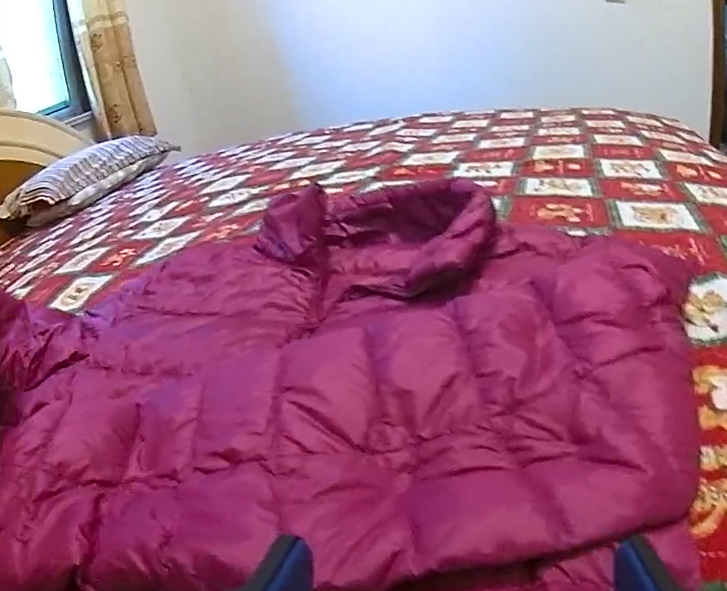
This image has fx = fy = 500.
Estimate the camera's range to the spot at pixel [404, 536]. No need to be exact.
approximately 6 inches
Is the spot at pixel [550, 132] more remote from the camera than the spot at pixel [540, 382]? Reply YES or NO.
YES
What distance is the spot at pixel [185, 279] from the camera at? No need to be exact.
approximately 15 inches
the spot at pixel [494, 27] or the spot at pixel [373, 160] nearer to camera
the spot at pixel [373, 160]
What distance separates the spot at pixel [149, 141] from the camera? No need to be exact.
approximately 65 inches
